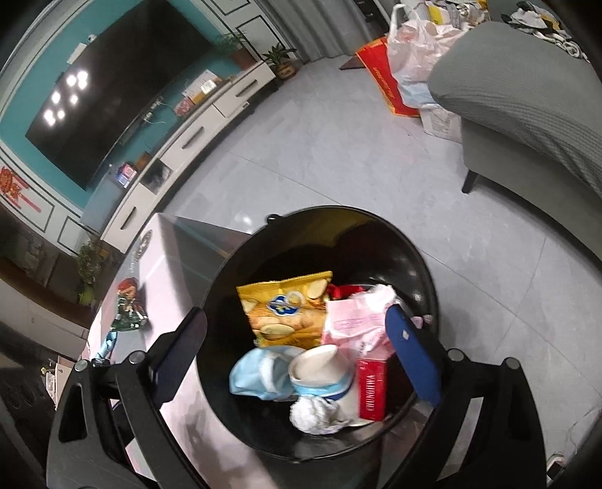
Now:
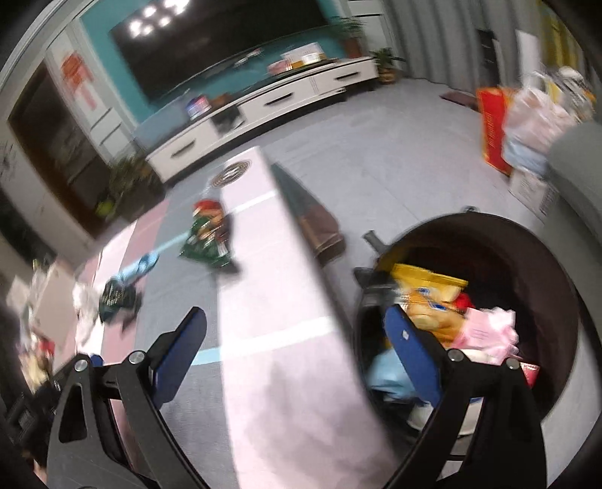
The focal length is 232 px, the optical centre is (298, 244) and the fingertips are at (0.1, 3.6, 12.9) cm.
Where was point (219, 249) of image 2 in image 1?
[139, 315]
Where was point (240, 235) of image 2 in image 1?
[150, 298]
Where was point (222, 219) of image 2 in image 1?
[137, 291]
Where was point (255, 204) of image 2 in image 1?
[155, 270]
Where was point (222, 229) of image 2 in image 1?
[137, 299]
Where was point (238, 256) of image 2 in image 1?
[150, 316]
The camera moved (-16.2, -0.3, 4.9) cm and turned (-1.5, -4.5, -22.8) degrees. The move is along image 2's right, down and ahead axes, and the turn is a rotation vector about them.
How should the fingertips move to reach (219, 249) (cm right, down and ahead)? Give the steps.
Match in image 1: (139, 315)
Lens distortion: too large to triangulate
Depth by eye: about 26.4 cm
Right of the camera: about -9.3 cm
Down from the camera: about 0.6 cm
From the fingertips = (right, down, depth) - fingertips = (-9.3, 0.6, 26.4) - (0.1, 3.6, 12.9) = (-9.4, -3.0, 13.5) cm
Between the fingers? no
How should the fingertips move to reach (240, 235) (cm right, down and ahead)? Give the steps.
Match in image 1: (150, 298)
Lens distortion: too large to triangulate
Depth by eye: about 29.6 cm
Right of the camera = (x - centre x) * depth / focal length = (240 - 298) * 29.6 / 232 = -7.4 cm
Down from the camera = (y - centre y) * depth / focal length = (235 - 244) * 29.6 / 232 = -1.1 cm
From the fingertips = (right, down, depth) - fingertips = (-7.4, -1.1, 29.6) - (0.1, 3.6, 12.9) = (-7.5, -4.7, 16.7) cm
Between the fingers? no
